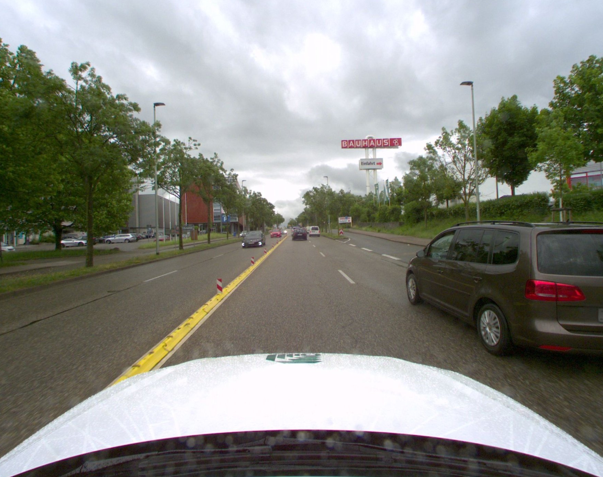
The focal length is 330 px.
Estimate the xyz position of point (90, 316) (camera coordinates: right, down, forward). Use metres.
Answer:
(-4.07, 1.49, 6.32)

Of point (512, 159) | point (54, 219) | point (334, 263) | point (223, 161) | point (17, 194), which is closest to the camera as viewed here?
point (334, 263)

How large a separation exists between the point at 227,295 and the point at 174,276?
197 inches

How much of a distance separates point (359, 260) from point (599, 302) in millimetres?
12498

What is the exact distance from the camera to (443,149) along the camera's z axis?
984 inches

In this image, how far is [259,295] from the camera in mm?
7700

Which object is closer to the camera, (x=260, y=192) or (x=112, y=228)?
(x=112, y=228)

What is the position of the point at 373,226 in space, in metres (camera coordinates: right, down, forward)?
(13.07, -2.13, 60.89)

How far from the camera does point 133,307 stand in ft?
22.9

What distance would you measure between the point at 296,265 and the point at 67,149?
1026 centimetres

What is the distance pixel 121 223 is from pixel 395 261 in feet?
95.0

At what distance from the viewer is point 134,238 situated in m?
55.1

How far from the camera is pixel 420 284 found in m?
6.37

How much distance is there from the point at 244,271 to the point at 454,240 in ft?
24.3

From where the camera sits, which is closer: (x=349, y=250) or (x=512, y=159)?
(x=349, y=250)

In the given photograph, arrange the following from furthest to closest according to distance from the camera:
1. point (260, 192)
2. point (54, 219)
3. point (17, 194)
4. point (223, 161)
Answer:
point (260, 192) → point (223, 161) → point (54, 219) → point (17, 194)

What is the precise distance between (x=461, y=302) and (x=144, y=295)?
726 centimetres

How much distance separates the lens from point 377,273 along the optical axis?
11169mm

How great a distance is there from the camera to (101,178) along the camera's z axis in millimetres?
15282

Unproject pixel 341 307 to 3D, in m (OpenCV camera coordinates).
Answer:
(0.76, 1.31, 6.52)

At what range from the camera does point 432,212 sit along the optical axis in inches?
1520

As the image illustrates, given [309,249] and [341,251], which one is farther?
[309,249]

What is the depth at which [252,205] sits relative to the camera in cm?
5454
